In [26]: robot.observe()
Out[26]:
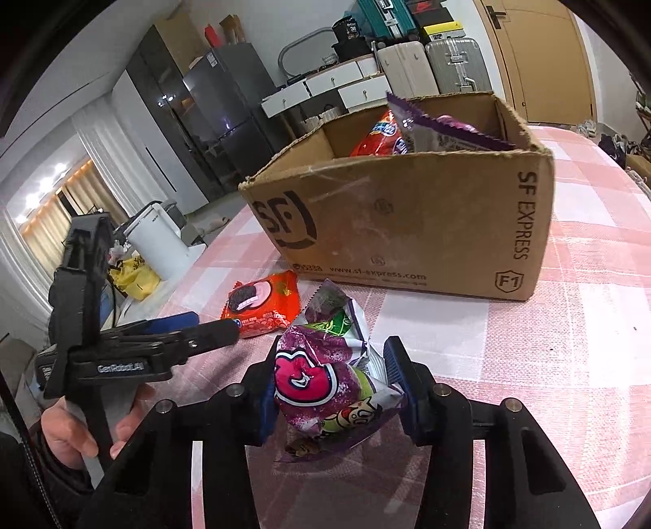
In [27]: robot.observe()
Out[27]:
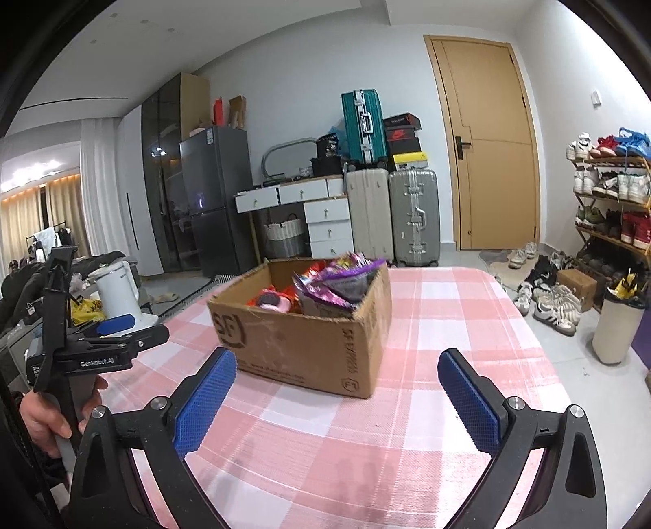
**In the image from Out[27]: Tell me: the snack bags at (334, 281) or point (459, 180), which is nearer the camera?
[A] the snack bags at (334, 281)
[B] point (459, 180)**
[A] the snack bags at (334, 281)

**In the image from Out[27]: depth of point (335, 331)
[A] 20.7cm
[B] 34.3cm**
[A] 20.7cm

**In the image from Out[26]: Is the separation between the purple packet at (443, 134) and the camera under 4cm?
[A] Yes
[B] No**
[B] No

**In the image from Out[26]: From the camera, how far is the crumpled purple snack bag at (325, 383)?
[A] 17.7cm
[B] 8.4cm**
[B] 8.4cm

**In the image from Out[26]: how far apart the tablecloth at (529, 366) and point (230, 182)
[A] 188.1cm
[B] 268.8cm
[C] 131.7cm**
[B] 268.8cm

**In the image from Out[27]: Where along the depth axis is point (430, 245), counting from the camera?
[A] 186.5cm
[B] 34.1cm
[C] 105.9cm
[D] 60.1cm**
[A] 186.5cm

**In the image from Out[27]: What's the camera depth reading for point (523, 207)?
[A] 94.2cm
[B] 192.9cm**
[B] 192.9cm

